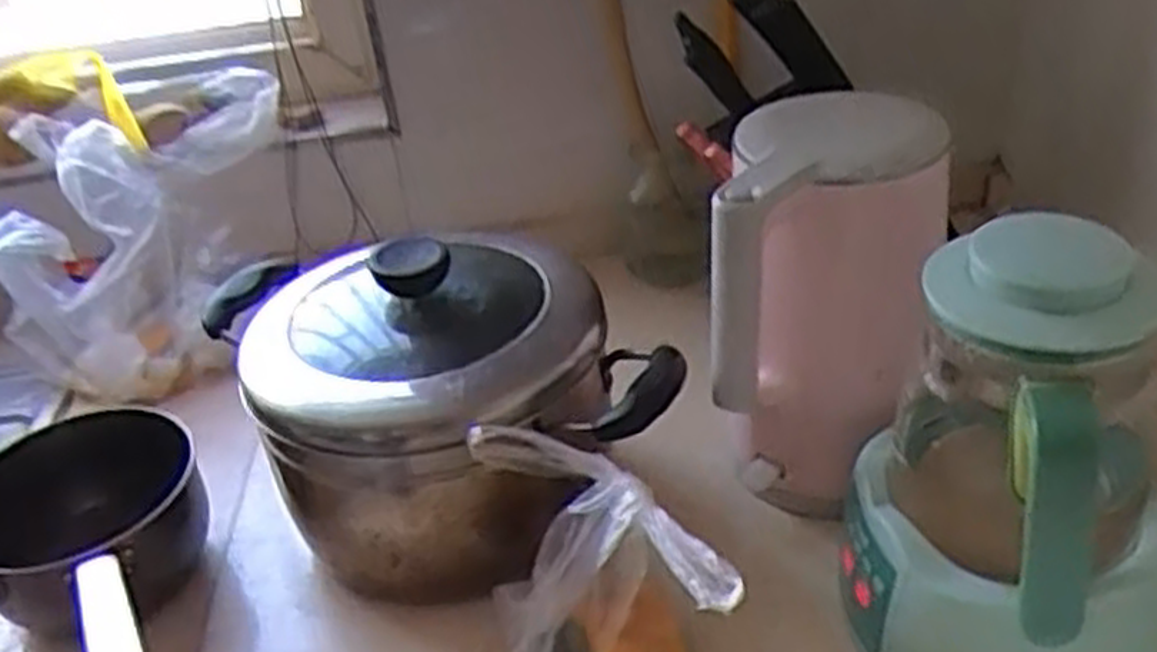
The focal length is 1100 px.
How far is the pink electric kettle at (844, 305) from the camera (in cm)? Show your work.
Edge pixels: (842, 90), (802, 515)
Actual size: about 27.5 cm
Size in the image = sqrt((842 - 802)^2 + (515 - 90)^2) = 427 px
Depth = focal length * actual size / size in the image = 1100 * 27.5 / 427 = 70.8 cm
